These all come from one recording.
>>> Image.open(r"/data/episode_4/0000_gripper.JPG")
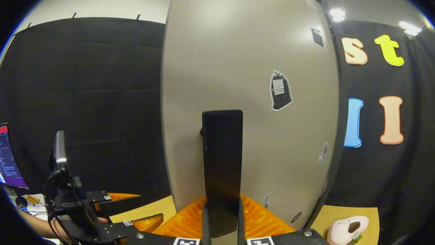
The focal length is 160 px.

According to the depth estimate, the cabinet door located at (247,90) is 14.2 centimeters from the camera.
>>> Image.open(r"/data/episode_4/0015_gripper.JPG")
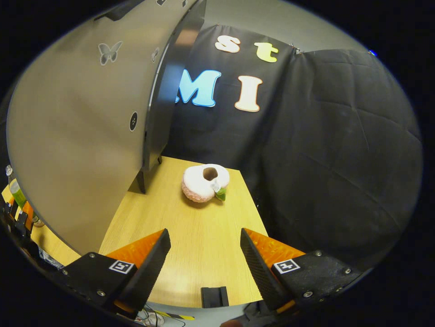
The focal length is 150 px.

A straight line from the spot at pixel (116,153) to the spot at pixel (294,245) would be 87.2 centimeters long.
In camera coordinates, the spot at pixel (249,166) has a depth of 99.2 centimeters.
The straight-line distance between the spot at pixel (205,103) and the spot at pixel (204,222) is 72.1 centimeters.
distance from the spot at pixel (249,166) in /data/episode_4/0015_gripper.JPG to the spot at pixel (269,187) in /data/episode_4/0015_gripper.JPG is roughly 22.4 centimeters
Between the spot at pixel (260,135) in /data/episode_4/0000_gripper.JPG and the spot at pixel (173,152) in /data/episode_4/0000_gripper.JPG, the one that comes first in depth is the spot at pixel (173,152) in /data/episode_4/0000_gripper.JPG.
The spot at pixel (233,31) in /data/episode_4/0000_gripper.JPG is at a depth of 12.6 centimeters.
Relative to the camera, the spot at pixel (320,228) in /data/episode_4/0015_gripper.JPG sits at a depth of 49.3 centimeters.
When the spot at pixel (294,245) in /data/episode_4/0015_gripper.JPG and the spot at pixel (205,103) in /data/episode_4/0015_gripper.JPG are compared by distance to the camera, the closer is the spot at pixel (294,245) in /data/episode_4/0015_gripper.JPG.
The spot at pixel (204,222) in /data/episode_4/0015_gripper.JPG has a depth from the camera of 40.6 centimeters.
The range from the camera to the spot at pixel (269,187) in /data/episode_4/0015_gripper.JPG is 85.6 centimeters.
